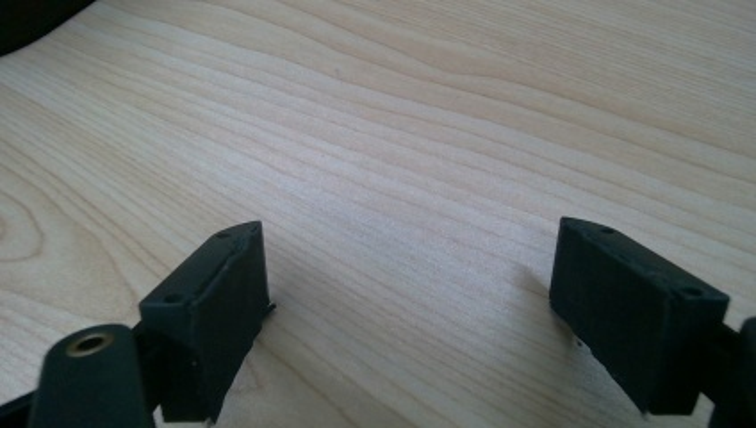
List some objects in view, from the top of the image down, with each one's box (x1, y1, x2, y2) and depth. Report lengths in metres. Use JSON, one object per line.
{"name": "black object", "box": [549, 218, 756, 428], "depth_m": 0.072}
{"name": "black object", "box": [0, 221, 273, 428], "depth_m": 0.069}

